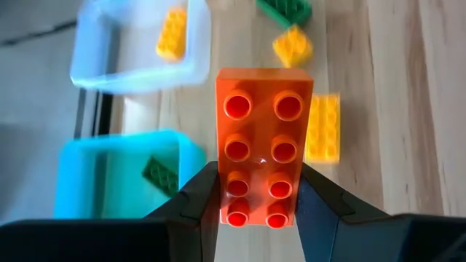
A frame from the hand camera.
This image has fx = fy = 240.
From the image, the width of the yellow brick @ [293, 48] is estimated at 3 centimeters.
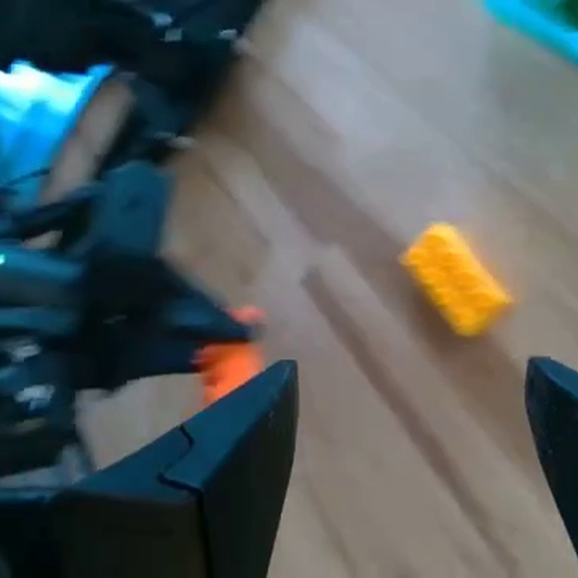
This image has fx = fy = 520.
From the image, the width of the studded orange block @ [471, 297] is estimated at 4 centimeters.
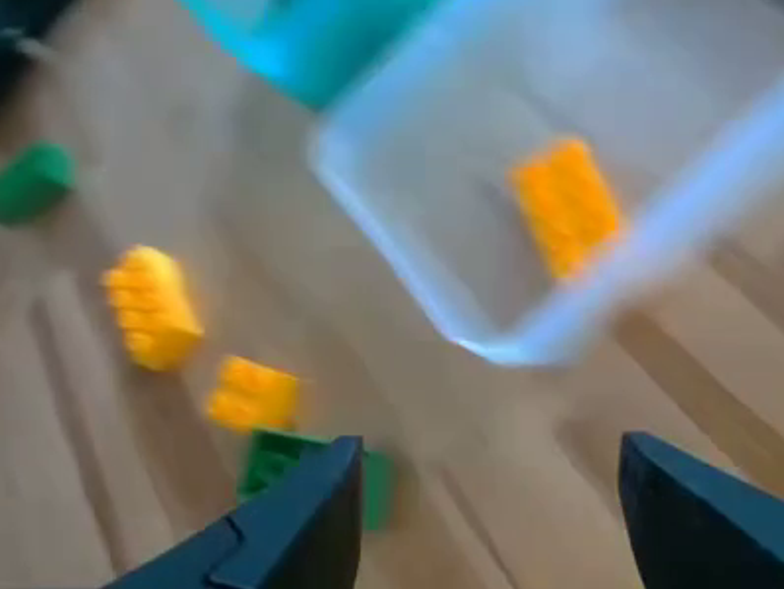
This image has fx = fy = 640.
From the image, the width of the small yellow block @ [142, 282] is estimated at 4 centimeters.
